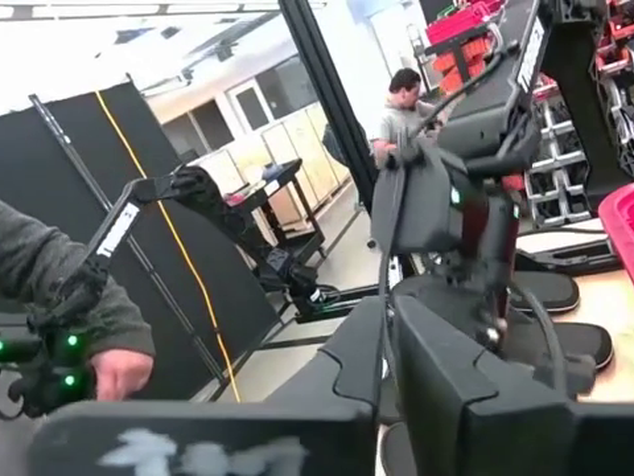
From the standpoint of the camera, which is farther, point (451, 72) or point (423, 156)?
point (451, 72)

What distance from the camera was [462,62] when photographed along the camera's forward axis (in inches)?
88.89

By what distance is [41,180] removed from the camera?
2064 mm

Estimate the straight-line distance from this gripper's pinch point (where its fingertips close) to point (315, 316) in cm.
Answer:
82.3

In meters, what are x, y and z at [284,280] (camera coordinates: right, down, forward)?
(-0.066, 0.090, 0.900)

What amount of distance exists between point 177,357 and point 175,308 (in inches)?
10.82

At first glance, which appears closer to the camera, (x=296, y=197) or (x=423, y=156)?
(x=423, y=156)

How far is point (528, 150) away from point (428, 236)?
0.398ft

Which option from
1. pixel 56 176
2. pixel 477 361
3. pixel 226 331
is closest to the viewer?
pixel 477 361

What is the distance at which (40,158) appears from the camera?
207.6 centimetres

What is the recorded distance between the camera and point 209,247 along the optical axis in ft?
8.91

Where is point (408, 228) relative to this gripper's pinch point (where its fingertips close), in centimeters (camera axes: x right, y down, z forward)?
(4.3, -2.5, 16.7)

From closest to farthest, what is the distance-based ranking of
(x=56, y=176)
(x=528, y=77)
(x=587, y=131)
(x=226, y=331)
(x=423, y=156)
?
(x=423, y=156)
(x=528, y=77)
(x=587, y=131)
(x=56, y=176)
(x=226, y=331)

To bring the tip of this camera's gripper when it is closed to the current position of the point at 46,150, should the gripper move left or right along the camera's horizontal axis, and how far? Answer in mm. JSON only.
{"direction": "left", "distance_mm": 1305}

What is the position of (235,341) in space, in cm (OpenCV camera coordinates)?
(-50.3, 64.9, 269.2)

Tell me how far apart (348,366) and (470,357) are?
21mm

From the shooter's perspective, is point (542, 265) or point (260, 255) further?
point (260, 255)

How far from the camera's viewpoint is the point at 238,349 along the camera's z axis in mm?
2696

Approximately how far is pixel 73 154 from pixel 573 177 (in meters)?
2.53

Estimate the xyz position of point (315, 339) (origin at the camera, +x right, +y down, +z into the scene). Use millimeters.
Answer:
(-7, 604, 2544)

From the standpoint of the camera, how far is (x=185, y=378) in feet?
8.03

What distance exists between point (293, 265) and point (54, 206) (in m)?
1.69

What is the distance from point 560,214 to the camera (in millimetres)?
2163

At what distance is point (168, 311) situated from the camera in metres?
2.47

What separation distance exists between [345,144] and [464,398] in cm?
67.3

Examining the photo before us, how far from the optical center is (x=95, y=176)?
7.360 ft

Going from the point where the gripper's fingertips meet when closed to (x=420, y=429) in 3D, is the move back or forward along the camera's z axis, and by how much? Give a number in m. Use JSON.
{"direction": "back", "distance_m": 0.030}
